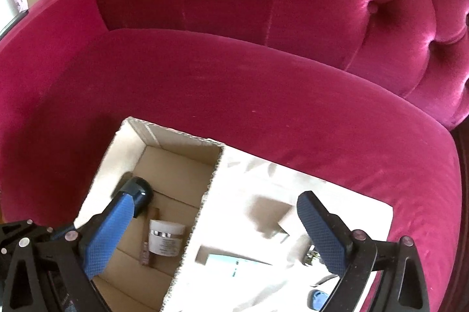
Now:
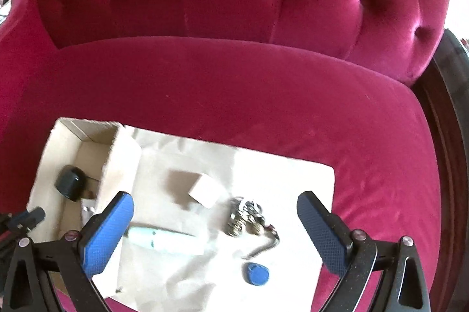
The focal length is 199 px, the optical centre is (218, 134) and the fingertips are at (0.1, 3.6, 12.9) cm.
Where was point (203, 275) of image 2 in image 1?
[271, 302]
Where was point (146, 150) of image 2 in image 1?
[232, 170]
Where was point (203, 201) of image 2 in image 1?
[291, 233]
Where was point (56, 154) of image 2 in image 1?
[116, 158]
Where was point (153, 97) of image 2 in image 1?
[237, 109]
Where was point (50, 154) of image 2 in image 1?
[110, 158]
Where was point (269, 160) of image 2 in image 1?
[348, 195]
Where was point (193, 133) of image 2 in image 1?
[281, 158]
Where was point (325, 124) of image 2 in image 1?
[391, 164]
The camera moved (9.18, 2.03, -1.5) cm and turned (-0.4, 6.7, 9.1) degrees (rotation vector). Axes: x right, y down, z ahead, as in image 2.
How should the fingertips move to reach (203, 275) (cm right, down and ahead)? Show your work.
Match in image 1: (271, 302)
Lens distortion: too large to triangulate
Depth by eye ~ 18.8 cm
Right of the camera ~ -1.8 cm
Down from the camera ~ 16.5 cm
From the fingertips = (right, down, depth) - fingertips = (-1.8, 16.5, 18.8) - (0.1, 3.6, 12.9) = (-1.9, 12.9, 5.9) cm
Between the fingers? no
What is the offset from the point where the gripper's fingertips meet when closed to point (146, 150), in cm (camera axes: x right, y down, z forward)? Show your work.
Match in image 1: (232, 170)
Lens distortion: small
With the camera's turn undone = (232, 170) rotated by (0.4, -6.7, -9.1) degrees = (214, 168)
Disparity in x = 214 - 146 = 68 px
Pixels from centre = 214 - 218 = -4 px
Depth = (focal length * move right - pixels from centre * move ahead) / disparity = (199 * 9.18 - (-4) * (-1.5)) / 68 = (1826.82 - 6) / 68 = 1820.82 / 68 = 26.8 cm
Right of the camera ~ -10.3 cm
Down from the camera ~ 2.3 cm
From the fingertips = (right, down, depth) - fingertips = (-10.3, 2.3, 26.8) - (0.1, 3.6, 12.9) = (-10.4, -1.3, 13.9) cm
Between the fingers? no
